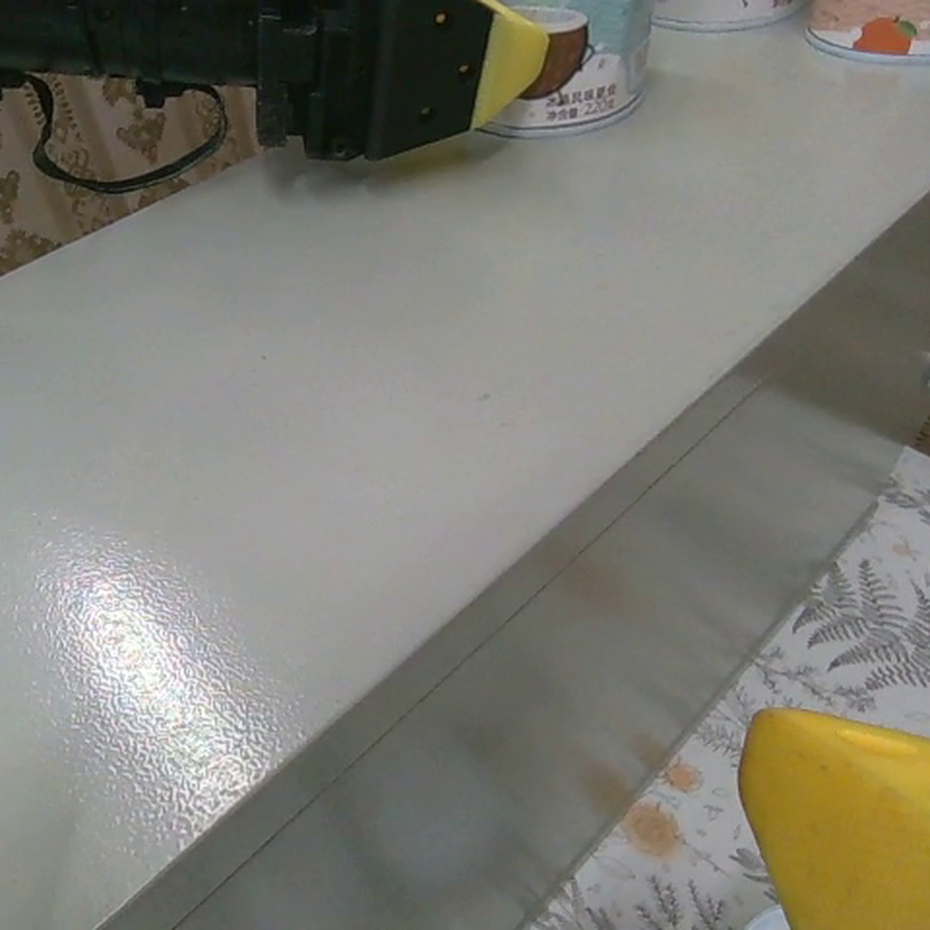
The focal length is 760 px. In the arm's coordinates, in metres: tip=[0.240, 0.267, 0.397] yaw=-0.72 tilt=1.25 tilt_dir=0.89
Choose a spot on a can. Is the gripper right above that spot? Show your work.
Can: pixel (589, 86)
Going straight down, the gripper lands at: (392, 849)
Offset right in the image ≈ 0.086 m
Offset up in the image ≈ 0.248 m
Image right, in the arm's axes = (cos(yaw), sin(yaw)) = (cos(-0.72), sin(-0.72)) = (0.752, -0.659)
Image up, in the arm's axes = (-sin(yaw), cos(yaw)) = (0.659, 0.752)
Move = offset right · image right + offset up · image up = 0.086 · (0.752, -0.659) + 0.248 · (0.659, 0.752) = (0.228, 0.130) m
New position = tip + move = (0.240, 0.267) + (0.228, 0.130) = (0.468, 0.397) m
Distance to move = √(0.228² + 0.130²) = 0.262 m
Lined up (within 0.02 m)? 0.262 ≥ 0.02, so no
